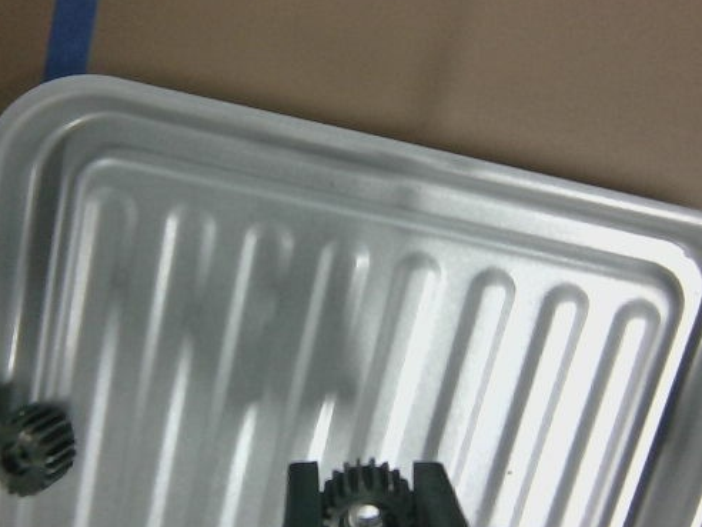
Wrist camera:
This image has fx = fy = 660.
- small dark bearing gear (x, y): (x=361, y=516)
- the point at (x=454, y=339) observed depth: 181 mm.
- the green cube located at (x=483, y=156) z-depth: Not in frame.
- estimated depth of the point at (x=104, y=96): 155 mm.
- silvery ribbed tray visible: Yes.
